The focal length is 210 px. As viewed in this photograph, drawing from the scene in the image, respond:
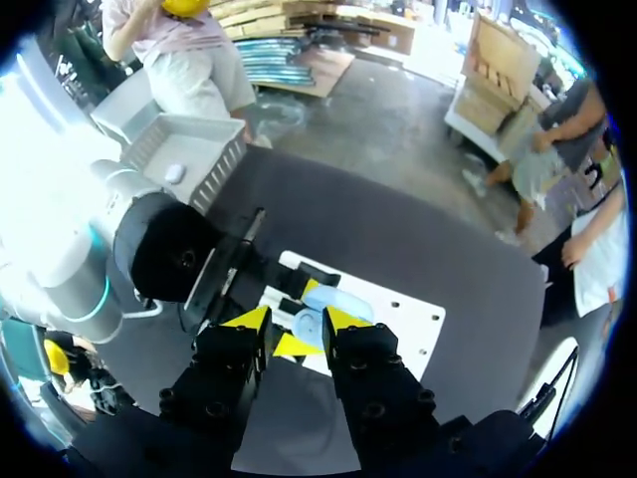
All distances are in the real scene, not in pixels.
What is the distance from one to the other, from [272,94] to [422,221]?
5.983 feet

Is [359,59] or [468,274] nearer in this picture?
[468,274]

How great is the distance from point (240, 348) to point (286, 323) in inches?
9.58

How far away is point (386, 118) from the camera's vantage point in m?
1.41

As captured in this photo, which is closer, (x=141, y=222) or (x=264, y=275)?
(x=141, y=222)

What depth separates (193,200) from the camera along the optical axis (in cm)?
32.2

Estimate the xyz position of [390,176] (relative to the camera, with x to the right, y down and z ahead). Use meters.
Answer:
(0.530, -0.349, 1.218)

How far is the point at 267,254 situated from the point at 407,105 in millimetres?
1883

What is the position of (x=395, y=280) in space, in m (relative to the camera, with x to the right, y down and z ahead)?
(0.145, 0.078, 0.315)

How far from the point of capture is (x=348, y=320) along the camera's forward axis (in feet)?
0.31

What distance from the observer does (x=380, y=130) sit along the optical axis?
136.1cm

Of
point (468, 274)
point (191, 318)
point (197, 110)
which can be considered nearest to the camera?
point (191, 318)

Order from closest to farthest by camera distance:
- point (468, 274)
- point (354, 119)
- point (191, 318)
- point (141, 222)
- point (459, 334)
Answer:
point (141, 222)
point (191, 318)
point (459, 334)
point (468, 274)
point (354, 119)

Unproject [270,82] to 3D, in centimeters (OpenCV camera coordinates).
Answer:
(-28.8, -121.2, 136.9)

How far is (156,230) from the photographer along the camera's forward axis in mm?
94

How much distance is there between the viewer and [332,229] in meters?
0.35

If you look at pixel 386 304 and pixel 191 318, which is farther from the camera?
pixel 386 304

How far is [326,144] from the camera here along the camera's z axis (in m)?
1.33

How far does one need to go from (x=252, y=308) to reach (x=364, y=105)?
1.75 metres

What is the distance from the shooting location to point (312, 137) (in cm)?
136.6

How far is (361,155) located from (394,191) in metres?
1.03

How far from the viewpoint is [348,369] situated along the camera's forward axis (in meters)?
0.07

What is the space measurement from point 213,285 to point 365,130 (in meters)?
1.53
